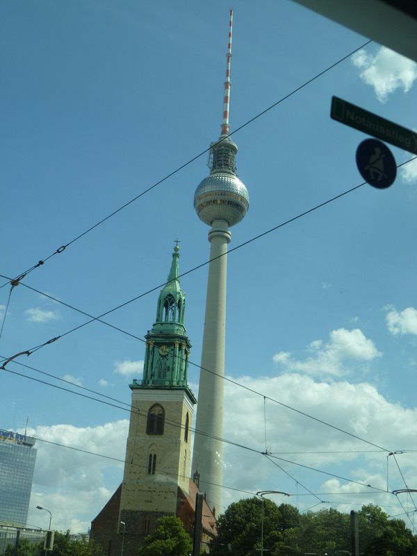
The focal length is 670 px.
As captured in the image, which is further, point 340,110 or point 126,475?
point 126,475

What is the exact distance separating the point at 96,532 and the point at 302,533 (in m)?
30.0

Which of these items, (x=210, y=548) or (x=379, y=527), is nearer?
(x=379, y=527)

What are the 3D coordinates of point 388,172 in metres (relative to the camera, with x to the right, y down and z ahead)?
(1.73, -1.01, 6.44)

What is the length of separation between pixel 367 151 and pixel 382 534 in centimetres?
5259

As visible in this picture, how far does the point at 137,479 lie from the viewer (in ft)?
259

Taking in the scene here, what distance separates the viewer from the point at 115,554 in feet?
246

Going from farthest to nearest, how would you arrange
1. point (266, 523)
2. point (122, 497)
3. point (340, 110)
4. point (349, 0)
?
point (122, 497)
point (266, 523)
point (340, 110)
point (349, 0)

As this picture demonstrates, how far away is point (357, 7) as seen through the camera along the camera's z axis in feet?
16.8

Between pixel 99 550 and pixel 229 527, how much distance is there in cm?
1606

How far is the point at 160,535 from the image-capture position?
66500 mm

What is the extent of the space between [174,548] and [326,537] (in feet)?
55.7

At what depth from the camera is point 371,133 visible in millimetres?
6195

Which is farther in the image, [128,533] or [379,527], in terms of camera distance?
[128,533]

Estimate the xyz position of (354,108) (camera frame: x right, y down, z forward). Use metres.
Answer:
(1.34, -1.56, 6.17)

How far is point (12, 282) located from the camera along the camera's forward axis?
860 inches

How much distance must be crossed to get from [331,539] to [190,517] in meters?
25.7

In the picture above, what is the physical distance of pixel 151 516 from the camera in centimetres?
7669

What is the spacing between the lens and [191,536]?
76.0 m

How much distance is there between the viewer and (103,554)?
7475 centimetres

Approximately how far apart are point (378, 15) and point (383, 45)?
0.46m

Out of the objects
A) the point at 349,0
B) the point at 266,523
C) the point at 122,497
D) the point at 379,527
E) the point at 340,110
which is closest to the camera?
the point at 349,0

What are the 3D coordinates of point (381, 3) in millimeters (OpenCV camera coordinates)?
(1271, -2018, 4945)
